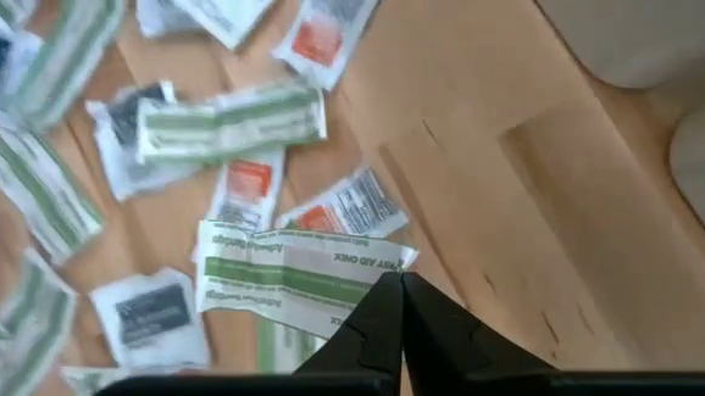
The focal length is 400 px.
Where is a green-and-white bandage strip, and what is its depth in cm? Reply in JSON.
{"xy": [295, 275], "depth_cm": 17.5}
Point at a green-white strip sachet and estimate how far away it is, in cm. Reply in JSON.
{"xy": [268, 116], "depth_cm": 17.9}
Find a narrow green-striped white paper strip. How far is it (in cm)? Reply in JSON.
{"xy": [35, 178], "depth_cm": 19.9}
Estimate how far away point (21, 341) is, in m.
0.19
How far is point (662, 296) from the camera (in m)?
0.15
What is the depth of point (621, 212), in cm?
15.7
